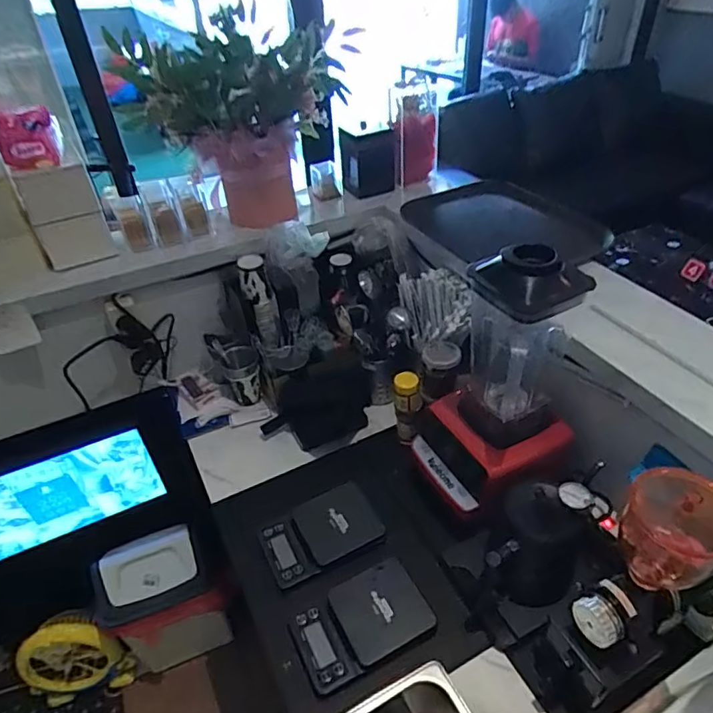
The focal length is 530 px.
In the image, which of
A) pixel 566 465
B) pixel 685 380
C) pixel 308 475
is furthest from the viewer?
pixel 308 475

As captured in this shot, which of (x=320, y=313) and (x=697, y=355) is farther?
(x=320, y=313)

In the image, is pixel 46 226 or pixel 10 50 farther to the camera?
pixel 10 50

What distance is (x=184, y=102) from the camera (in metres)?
1.02

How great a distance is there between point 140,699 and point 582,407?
4.519ft

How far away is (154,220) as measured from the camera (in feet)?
3.53

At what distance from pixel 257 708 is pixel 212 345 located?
0.99 meters

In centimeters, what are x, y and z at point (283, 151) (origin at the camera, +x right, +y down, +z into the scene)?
(-14.1, -39.7, 105.0)

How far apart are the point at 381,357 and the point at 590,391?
41.0 centimetres

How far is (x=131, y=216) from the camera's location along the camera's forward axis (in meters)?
1.07

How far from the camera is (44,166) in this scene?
93.1 centimetres

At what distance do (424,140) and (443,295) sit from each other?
40.1cm

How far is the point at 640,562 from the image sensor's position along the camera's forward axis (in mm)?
554

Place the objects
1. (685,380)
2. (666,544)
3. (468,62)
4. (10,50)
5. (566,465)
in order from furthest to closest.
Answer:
1. (468,62)
2. (10,50)
3. (566,465)
4. (685,380)
5. (666,544)

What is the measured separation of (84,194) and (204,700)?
4.186 feet

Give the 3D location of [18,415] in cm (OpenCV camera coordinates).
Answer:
(-67.5, 12.0, 107.9)

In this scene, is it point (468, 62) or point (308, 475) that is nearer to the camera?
point (308, 475)

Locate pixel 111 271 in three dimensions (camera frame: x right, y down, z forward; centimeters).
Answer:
(-46.6, -16.2, 103.4)

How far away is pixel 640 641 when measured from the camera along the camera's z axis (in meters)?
0.58

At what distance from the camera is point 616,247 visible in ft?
7.29

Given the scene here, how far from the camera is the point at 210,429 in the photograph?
1106mm

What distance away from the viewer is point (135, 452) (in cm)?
122.3

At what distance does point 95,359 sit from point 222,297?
0.889ft
